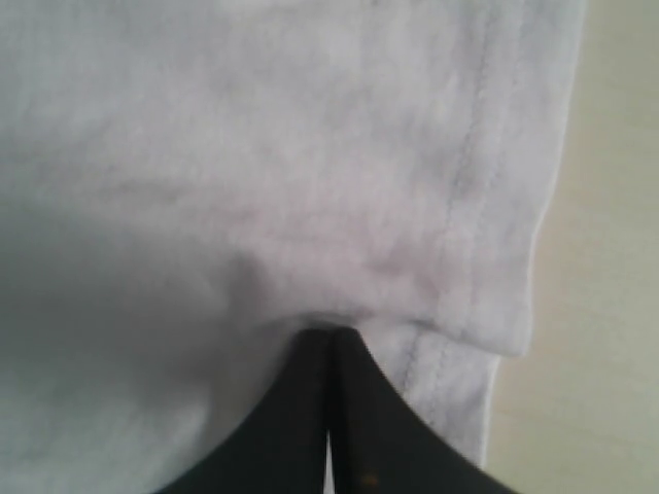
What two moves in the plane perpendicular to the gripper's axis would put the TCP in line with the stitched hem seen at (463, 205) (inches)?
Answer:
The gripper should go 1.2 inches to the right and 1.4 inches up.
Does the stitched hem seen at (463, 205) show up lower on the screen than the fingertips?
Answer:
No.
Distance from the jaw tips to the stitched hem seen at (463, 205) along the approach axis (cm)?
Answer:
Close to 1.4 centimeters.
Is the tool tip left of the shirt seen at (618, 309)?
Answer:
yes
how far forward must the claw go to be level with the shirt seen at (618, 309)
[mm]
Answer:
Still 7 millimeters.
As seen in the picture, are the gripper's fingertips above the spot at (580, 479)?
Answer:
Yes.
